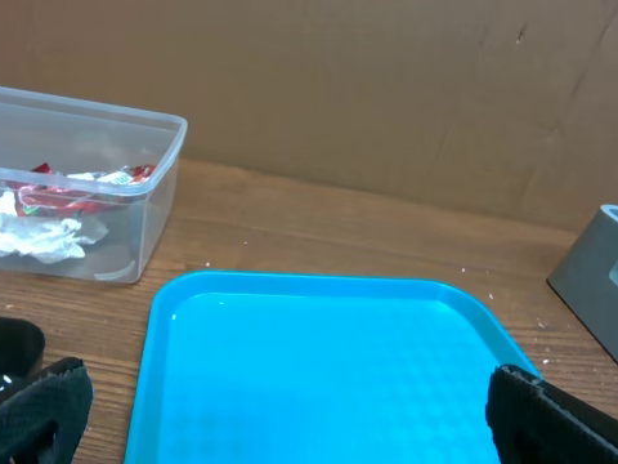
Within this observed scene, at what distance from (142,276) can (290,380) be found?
6.51 inches

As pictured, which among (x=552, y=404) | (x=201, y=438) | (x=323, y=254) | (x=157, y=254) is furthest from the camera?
(x=323, y=254)

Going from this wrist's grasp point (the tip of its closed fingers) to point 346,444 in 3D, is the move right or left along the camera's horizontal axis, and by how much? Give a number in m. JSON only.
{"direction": "right", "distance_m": 0.029}

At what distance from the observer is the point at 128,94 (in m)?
0.556

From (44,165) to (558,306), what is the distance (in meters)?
0.573

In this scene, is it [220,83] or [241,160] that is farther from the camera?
[241,160]

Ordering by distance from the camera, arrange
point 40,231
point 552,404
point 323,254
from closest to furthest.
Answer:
point 552,404 < point 40,231 < point 323,254

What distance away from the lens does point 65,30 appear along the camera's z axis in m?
0.520

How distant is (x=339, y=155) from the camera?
595 mm

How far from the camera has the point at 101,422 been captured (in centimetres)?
24.7

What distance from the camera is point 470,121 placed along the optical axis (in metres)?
0.573

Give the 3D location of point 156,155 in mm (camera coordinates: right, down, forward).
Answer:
(-166, -83, 447)

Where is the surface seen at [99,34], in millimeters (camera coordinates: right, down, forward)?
(-268, -253, 521)

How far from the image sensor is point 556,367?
1.229ft

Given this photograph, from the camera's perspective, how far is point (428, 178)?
614 mm

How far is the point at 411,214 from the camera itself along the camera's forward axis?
0.592 metres

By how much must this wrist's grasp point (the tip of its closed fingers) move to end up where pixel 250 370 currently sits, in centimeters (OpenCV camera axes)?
(-3.8, 6.7, 20.8)

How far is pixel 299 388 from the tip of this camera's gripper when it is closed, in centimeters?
21.7

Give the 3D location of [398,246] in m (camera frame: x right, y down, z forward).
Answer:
(0.106, 0.018, 0.504)

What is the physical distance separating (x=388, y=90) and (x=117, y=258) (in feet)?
1.297

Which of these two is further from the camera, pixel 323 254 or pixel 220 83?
pixel 220 83

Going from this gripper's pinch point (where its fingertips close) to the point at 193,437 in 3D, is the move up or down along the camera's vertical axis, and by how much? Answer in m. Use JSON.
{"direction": "down", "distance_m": 0.091}

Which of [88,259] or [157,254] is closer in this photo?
[88,259]

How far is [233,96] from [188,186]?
136mm

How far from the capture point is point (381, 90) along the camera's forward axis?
1.807 ft

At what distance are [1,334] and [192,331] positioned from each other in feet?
0.408

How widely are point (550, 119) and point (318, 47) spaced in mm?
327
